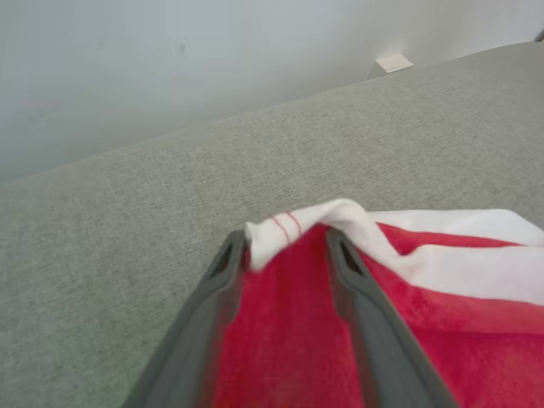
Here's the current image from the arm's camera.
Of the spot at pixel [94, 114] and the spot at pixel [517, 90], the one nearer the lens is the spot at pixel [517, 90].
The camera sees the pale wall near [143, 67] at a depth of 13.6in.
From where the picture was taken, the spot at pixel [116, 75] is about 13.2in away.
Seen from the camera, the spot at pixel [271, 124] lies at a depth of 7.7in.
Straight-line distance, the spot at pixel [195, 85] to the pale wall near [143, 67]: 3.1in.
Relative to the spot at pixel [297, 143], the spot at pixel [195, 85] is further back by 8.8in.
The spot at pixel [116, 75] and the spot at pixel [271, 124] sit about 10.1in from each other.
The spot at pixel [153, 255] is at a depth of 5.1in.
